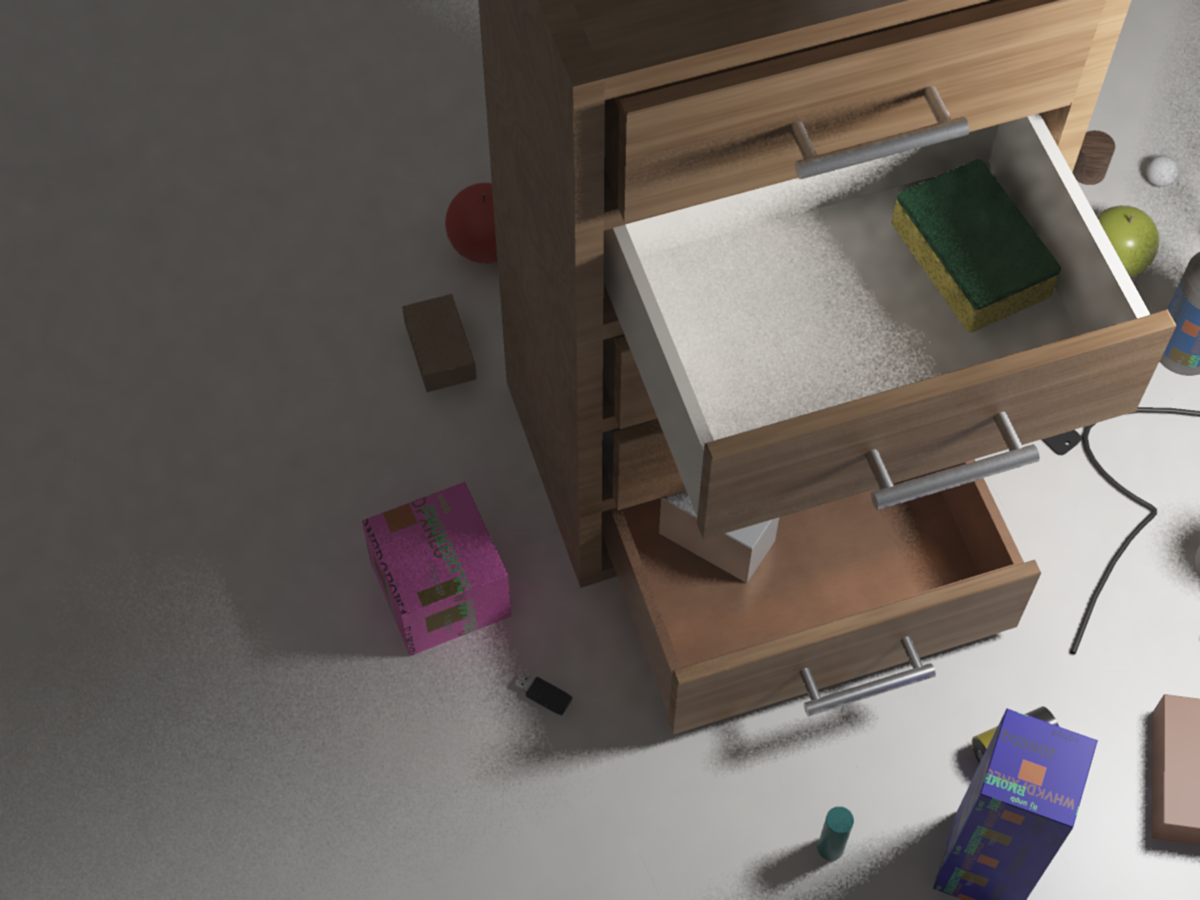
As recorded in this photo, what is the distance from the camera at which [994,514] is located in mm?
1542

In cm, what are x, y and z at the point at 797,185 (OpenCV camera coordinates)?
(12.8, -17.1, 129.9)

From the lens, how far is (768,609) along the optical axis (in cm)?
159.1

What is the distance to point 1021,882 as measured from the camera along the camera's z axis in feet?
4.667

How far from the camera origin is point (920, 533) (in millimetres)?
1624

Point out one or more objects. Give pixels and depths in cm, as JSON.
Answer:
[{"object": "ball", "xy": [1162, 171], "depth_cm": 179.6}]

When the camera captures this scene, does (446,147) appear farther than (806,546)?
Yes

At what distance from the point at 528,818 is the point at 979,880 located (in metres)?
0.340

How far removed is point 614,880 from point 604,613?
219mm

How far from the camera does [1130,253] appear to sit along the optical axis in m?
1.725

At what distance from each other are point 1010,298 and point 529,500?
1.723 feet

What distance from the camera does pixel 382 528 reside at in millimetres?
1561

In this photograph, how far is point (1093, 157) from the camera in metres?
1.787

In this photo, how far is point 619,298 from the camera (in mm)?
1268

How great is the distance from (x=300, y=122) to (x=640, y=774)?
70.3 centimetres

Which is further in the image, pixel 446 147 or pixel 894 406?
pixel 446 147

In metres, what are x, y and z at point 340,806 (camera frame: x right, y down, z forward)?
(-0.198, 0.273, 1.532)

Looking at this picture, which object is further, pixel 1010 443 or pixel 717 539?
pixel 717 539
